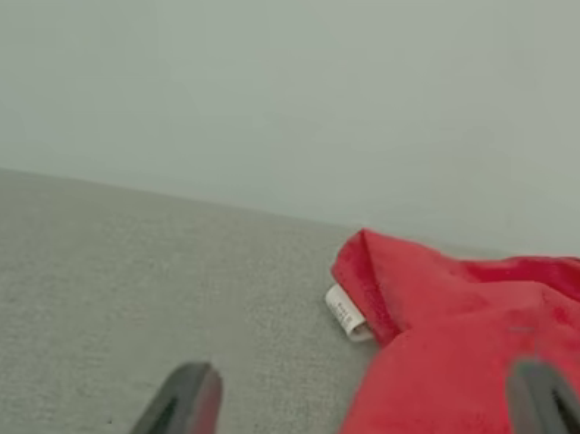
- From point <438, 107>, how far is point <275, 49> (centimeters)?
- The segment joining point <438, 107> and point <275, 49> has a length of 15.2 centimetres.
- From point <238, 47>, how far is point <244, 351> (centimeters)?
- The segment joining point <238, 47> and point <244, 351> has a length of 40.6 centimetres.
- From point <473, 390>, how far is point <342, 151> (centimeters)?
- The segment joining point <473, 390> and point <342, 151> has a length of 43.5 centimetres.
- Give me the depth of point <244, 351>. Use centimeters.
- Looking through the camera, point <244, 351> is about 28.2 centimetres away.
